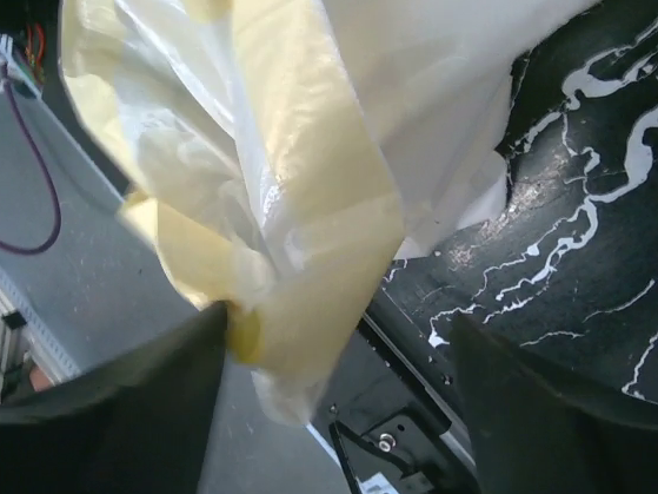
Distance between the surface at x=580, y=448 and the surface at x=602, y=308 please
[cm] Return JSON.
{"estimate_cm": 22.3}
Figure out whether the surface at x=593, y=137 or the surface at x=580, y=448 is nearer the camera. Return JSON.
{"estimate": "surface at x=580, y=448"}
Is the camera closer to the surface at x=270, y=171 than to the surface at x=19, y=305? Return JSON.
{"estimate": true}
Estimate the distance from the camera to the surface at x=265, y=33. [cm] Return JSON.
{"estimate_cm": 11.1}
